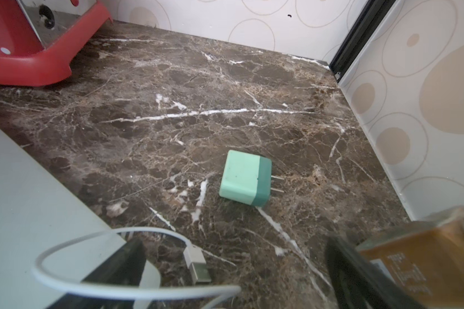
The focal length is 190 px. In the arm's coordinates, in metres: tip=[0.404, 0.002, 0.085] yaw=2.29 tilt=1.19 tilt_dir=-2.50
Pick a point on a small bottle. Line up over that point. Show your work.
Small bottle: at (440, 256)
Spot straight below the gripper: (217, 270)
Gap right in the picture: about 0.124 m
Gap up in the picture: about 0.002 m
Picture right, in the arm's axes = (cos(yaw), sin(yaw)) = (cos(2.29), sin(2.29)) = (-0.659, 0.752)
Picture up, in the arm's axes = (-sin(yaw), cos(yaw)) = (-0.752, -0.659)
Move = gap right * picture right + gap up * picture up = 0.124 * (-0.659, 0.752) + 0.002 * (-0.752, -0.659) = (-0.083, 0.092) m
Goal = tip + move = (0.404, 0.002) + (-0.083, 0.092) = (0.321, 0.094) m
Length of the move = sqrt((-0.083)^2 + 0.092^2) = 0.124 m
Already lined up (within 0.02 m)? 0.124 >= 0.02, so no
